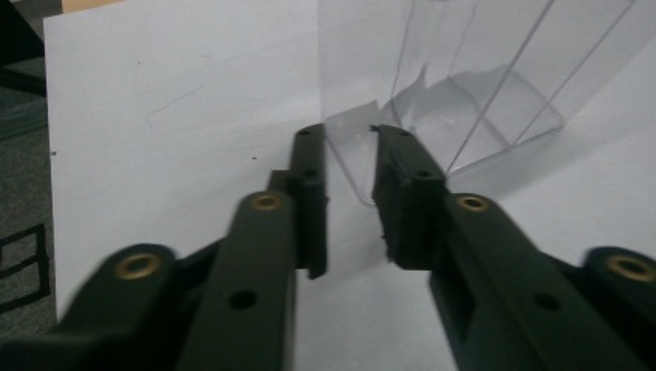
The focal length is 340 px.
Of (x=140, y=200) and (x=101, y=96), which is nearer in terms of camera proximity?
(x=140, y=200)

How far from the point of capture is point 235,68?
8.01 inches

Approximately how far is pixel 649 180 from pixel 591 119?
0.041 metres

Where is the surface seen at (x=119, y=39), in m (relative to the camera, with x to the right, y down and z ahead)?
(-0.135, -0.095, 0.216)

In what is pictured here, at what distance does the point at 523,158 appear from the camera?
0.569ft

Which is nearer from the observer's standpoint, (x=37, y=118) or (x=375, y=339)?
(x=375, y=339)

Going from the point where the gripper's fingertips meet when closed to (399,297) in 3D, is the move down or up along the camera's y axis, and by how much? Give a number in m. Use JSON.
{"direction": "down", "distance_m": 0.051}

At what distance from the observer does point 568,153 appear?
0.575ft

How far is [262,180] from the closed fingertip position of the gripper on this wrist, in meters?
0.068

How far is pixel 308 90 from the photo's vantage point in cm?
19.5

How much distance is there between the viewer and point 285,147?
17.5 centimetres

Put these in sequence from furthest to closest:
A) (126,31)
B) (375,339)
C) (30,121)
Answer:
(30,121) → (126,31) → (375,339)

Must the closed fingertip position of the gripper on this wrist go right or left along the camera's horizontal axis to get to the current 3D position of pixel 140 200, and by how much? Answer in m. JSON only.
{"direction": "left", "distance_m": 0.094}

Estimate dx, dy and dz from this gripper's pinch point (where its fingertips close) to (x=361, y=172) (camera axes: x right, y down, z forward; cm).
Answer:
(1.2, -0.2, 5.9)

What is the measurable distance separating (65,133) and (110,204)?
5.6 cm

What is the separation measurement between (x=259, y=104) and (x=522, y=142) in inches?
5.70

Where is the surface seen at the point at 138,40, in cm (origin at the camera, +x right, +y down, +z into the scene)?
(-12.3, -9.4, 21.5)

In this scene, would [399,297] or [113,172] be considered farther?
[113,172]

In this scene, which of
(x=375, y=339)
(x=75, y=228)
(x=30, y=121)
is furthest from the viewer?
(x=30, y=121)

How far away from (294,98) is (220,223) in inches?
3.27

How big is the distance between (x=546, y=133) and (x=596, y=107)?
0.041 metres

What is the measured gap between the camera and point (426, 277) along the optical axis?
14.2 centimetres

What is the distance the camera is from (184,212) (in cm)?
15.6

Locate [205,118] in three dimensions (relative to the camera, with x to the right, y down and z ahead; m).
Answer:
(-0.068, -0.037, 0.184)

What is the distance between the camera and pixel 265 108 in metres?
0.188

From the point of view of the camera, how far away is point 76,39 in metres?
0.215

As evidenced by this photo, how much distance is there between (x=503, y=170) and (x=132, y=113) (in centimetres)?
20.1
